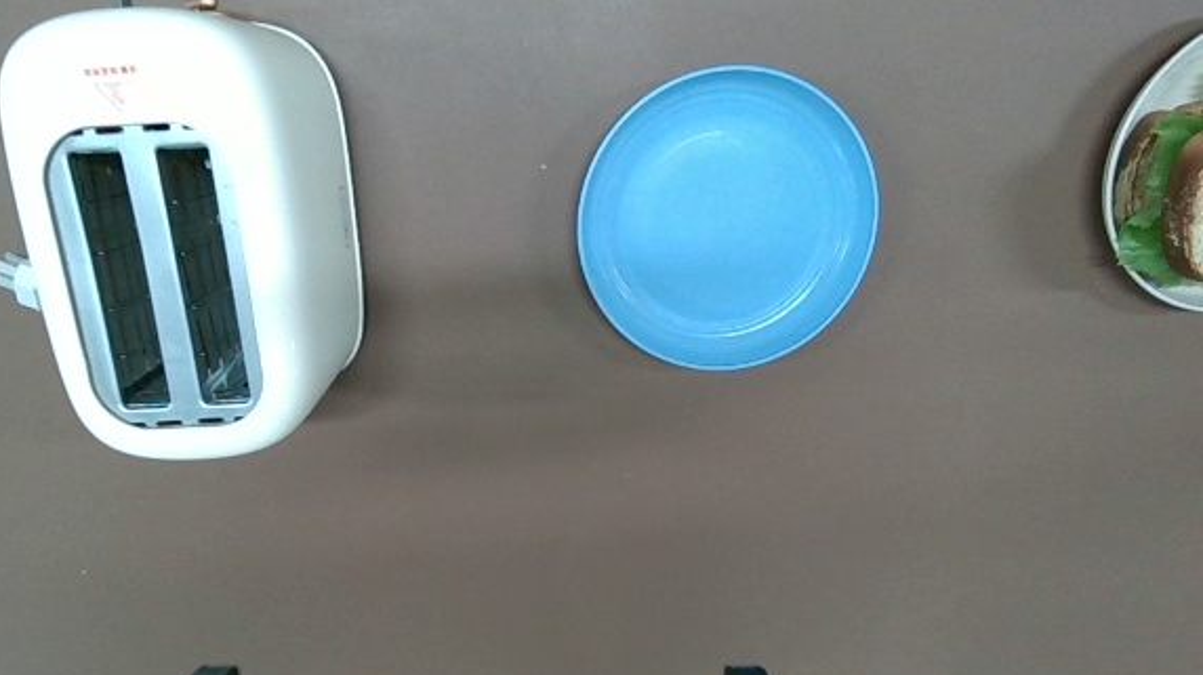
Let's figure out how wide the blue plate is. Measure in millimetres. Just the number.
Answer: 197
